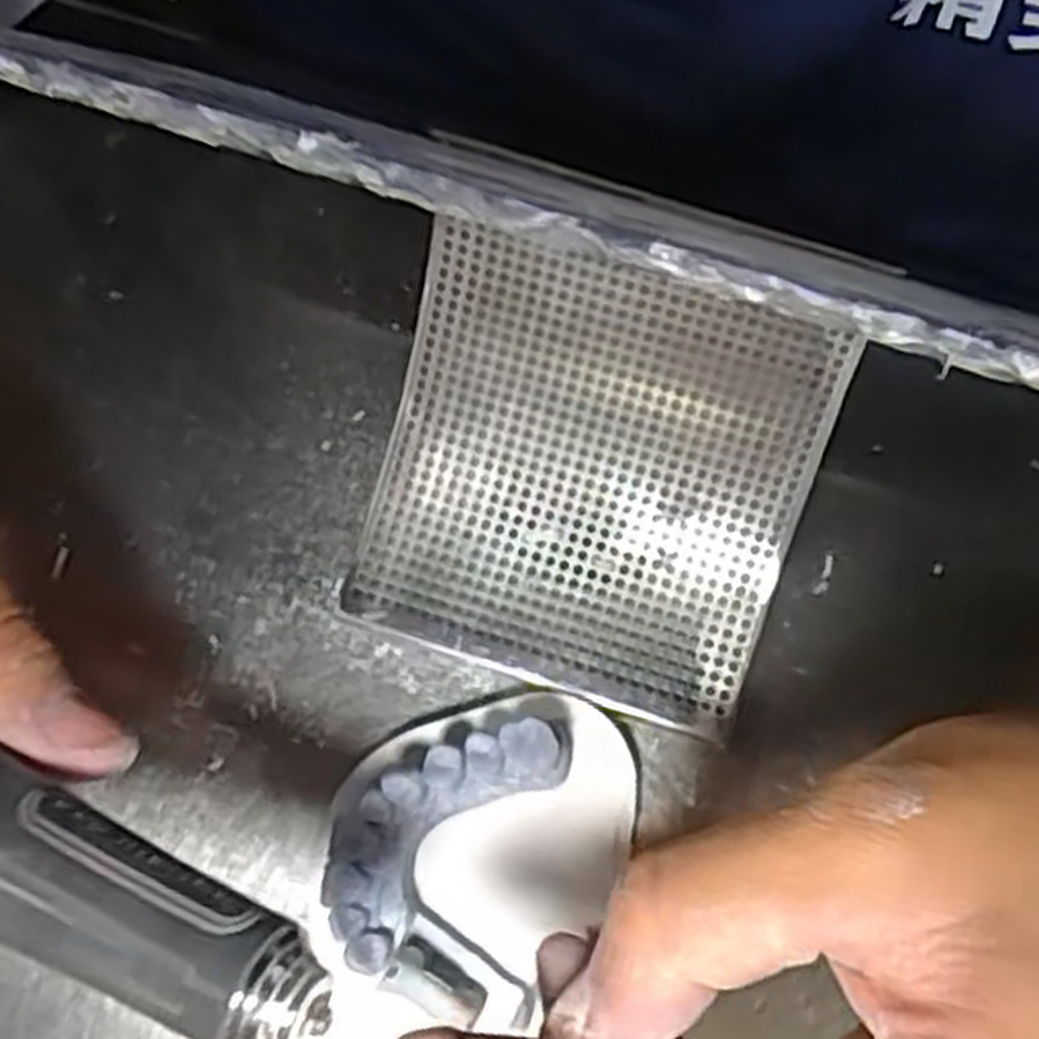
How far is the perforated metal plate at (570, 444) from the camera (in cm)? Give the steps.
Edge pixels: (396, 412), (794, 537)
Actual size ≈ 9.7 cm
Apparent size = √((794 − 396)² + (537 − 412)²) = 417 px
Focal length ≈ 1130 px
Depth = focal length × actual size / apparent size = 1130 × 9.7 / 417 = 26.3 cm
